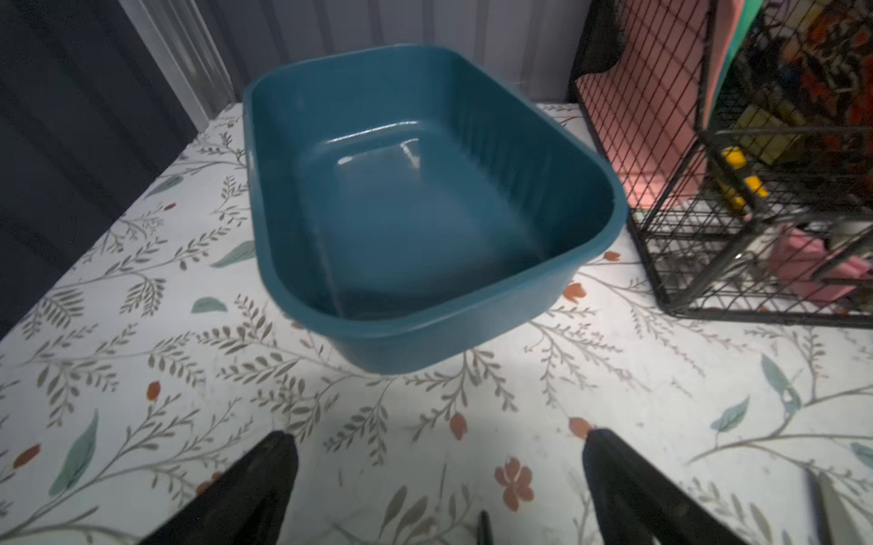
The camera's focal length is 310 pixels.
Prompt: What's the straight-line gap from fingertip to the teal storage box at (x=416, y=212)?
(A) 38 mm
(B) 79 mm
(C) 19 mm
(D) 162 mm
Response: (D) 162 mm

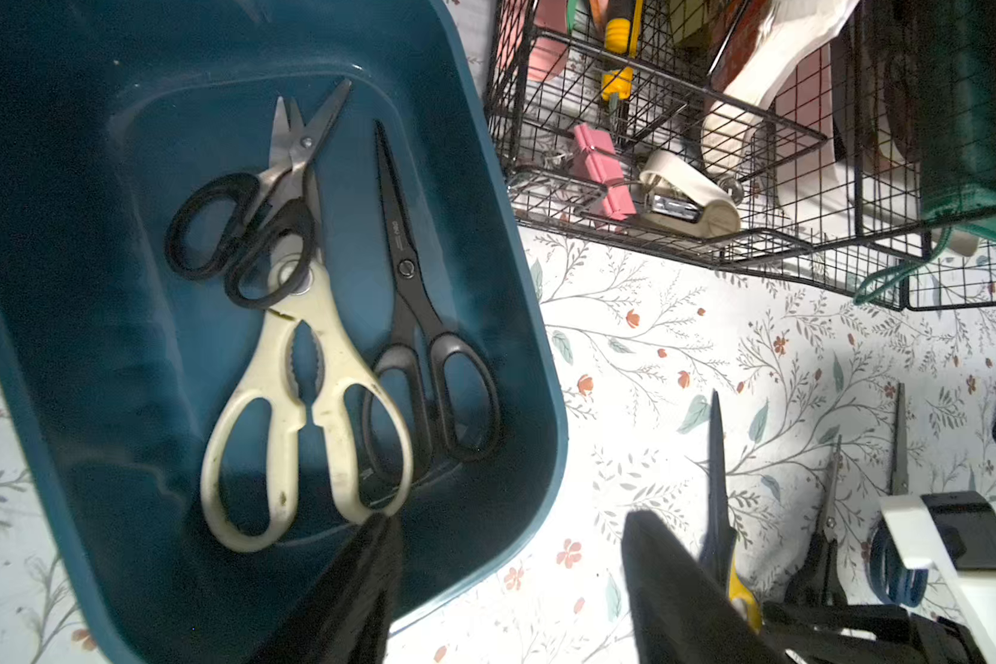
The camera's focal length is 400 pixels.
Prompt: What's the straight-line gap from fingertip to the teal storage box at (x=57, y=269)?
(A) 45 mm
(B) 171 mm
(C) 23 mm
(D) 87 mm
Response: (B) 171 mm

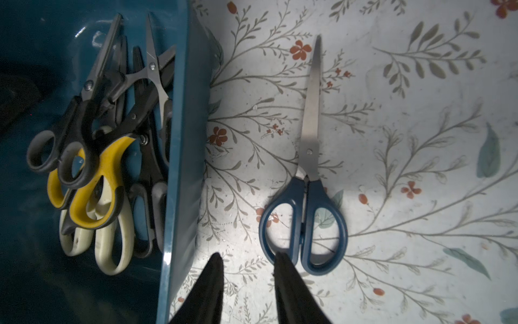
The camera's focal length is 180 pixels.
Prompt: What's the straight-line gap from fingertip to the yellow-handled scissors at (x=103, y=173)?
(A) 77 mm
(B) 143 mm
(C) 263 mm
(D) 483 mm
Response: (B) 143 mm

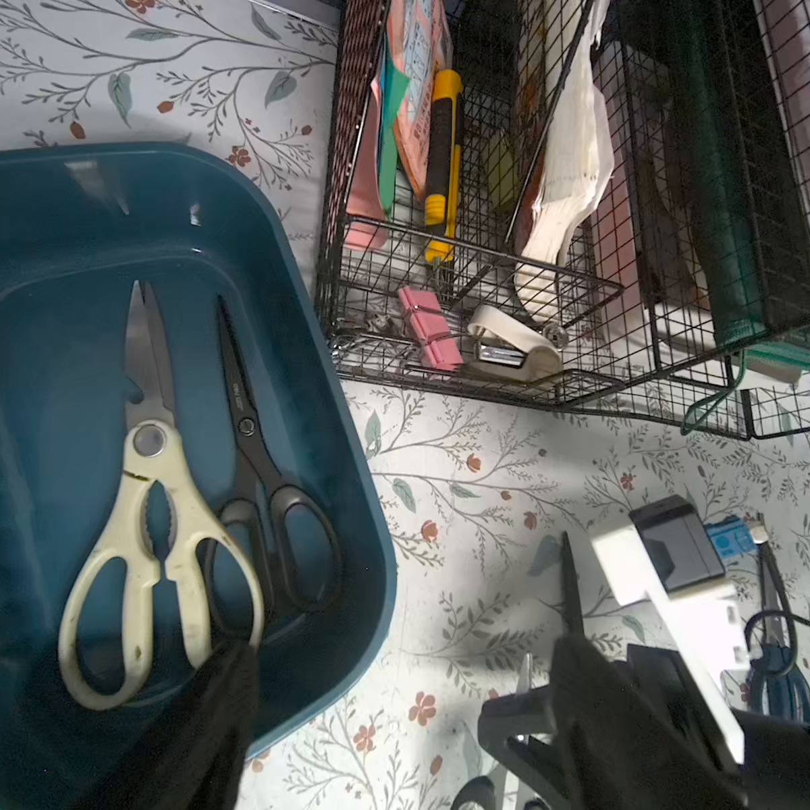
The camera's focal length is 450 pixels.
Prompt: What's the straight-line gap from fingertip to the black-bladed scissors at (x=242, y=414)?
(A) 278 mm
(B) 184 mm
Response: (B) 184 mm

